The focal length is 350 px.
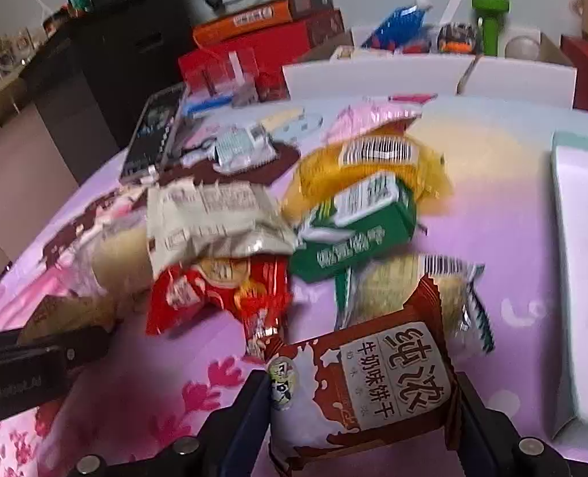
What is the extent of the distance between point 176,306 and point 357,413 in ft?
0.395

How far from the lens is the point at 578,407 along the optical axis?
7.9cm

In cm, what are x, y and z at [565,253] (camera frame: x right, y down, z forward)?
(12.6, 0.3, 12.9)

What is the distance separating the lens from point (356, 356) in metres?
0.109

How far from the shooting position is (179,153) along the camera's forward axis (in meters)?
0.431

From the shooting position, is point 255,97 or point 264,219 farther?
point 255,97

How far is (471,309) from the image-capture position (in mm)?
138

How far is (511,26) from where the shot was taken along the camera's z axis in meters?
0.510

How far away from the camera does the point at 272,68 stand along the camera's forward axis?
61.3cm

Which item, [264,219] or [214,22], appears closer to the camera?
[264,219]

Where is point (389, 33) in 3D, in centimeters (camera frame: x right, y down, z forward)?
(16.3, -40.3, 58.2)

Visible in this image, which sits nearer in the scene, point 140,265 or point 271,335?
point 271,335

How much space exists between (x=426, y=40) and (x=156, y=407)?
704mm

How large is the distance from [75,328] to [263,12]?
0.610m

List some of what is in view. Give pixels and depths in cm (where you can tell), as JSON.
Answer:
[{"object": "green biscuit packet", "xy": [360, 230], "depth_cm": 17.4}, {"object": "clear wrapper", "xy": [394, 282]}, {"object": "white packet", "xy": [211, 219], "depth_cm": 18.2}, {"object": "brown milk biscuit packet", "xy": [365, 390], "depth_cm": 10.0}, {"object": "yellow packet", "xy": [371, 167], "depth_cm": 20.8}, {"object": "red packet", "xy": [222, 293], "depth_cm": 17.9}]

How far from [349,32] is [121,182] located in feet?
1.870

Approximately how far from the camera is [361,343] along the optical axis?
11.2 centimetres

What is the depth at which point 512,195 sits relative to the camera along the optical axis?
8.27 inches
